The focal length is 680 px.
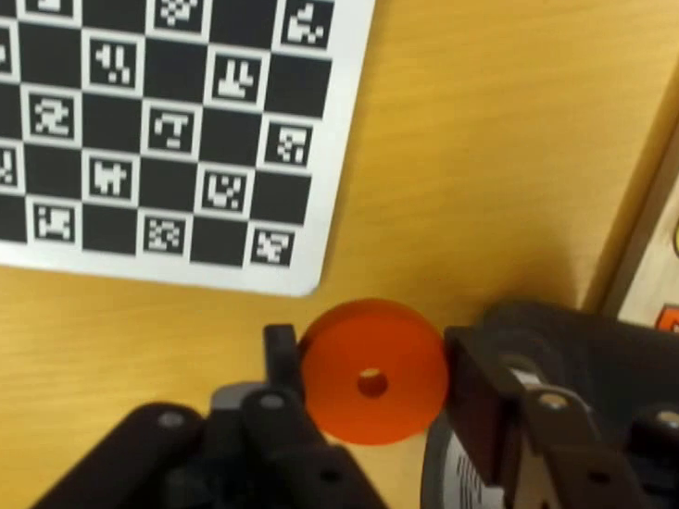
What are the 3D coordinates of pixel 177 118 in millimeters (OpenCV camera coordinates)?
(-54, -46, 224)

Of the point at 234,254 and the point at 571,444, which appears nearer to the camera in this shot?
the point at 571,444

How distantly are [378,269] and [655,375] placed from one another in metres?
0.101

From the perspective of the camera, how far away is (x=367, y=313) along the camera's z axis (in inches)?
6.20

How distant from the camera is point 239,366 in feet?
0.914

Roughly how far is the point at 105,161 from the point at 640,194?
194 millimetres

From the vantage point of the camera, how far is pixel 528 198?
26.3 centimetres

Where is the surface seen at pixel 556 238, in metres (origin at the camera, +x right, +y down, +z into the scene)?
(0.081, -0.006, 0.271)

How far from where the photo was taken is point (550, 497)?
0.329 feet

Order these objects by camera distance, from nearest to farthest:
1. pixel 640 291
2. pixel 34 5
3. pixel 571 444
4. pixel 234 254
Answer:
pixel 571 444 → pixel 34 5 → pixel 234 254 → pixel 640 291

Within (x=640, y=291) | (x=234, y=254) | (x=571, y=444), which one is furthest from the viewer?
(x=640, y=291)

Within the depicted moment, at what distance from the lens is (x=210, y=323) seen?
0.269 meters

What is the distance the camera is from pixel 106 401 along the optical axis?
0.914 feet

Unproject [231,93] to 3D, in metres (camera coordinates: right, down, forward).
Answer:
(-0.036, -0.053, 0.222)

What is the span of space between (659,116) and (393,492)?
0.623ft

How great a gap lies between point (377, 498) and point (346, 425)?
7.3cm

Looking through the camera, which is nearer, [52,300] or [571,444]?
[571,444]

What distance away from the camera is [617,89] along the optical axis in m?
0.250

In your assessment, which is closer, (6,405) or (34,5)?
(34,5)

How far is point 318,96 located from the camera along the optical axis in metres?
0.226

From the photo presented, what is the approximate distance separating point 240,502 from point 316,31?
151mm

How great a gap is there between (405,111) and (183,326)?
118 millimetres

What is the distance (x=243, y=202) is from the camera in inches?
9.47
